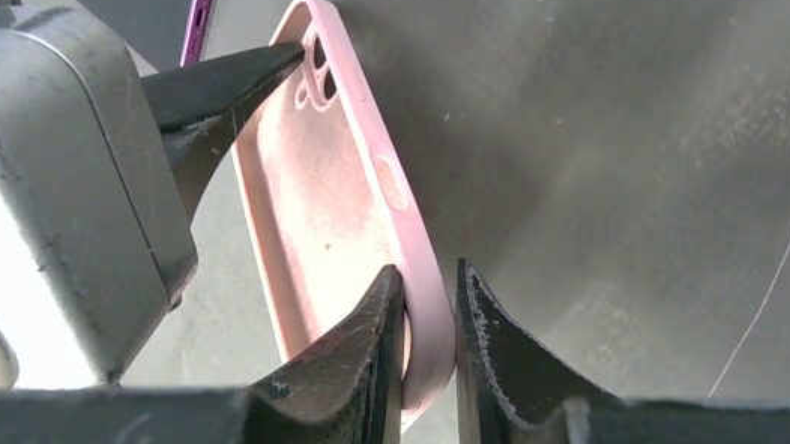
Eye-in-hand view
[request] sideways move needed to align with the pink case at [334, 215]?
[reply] Roughly 37 mm to the left for the pink case at [334, 215].
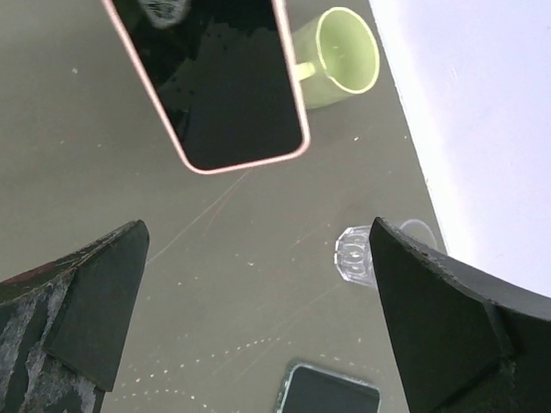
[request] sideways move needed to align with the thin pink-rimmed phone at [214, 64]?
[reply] Roughly 22 mm to the left for the thin pink-rimmed phone at [214, 64].
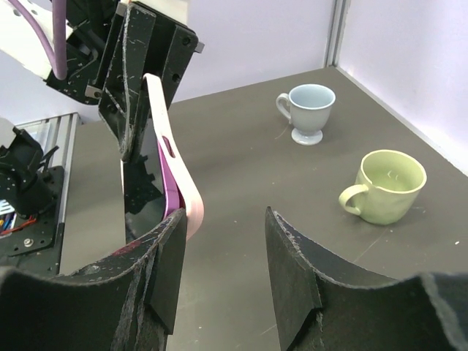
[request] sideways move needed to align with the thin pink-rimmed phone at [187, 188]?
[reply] Roughly 21 mm to the left for the thin pink-rimmed phone at [187, 188].
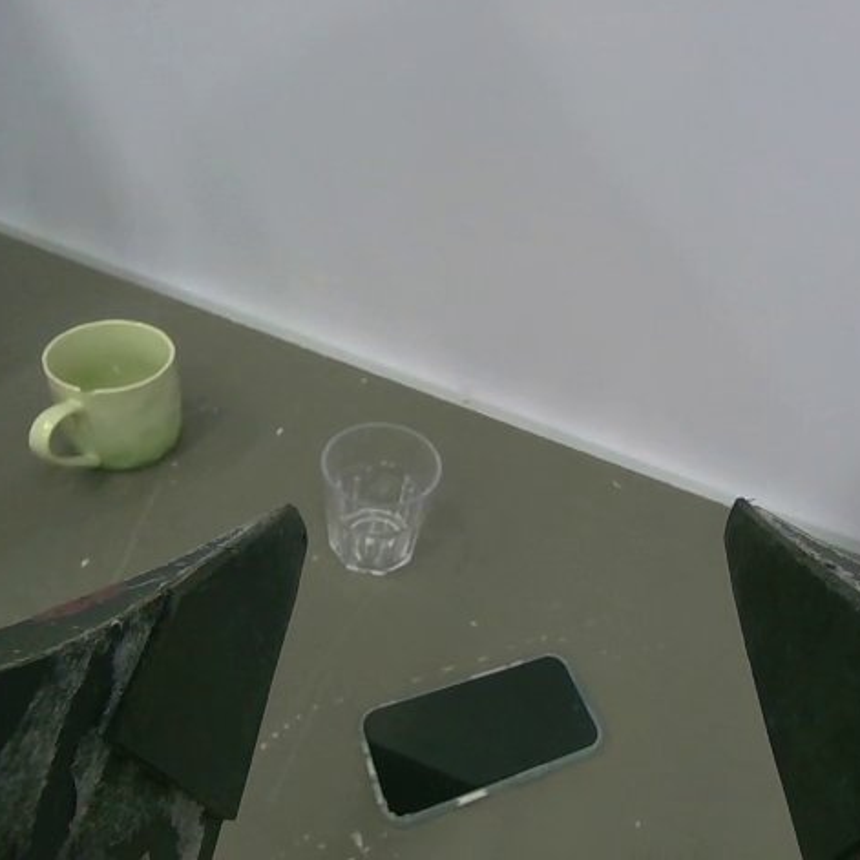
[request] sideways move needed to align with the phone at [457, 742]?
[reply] Roughly 44 mm to the left for the phone at [457, 742].
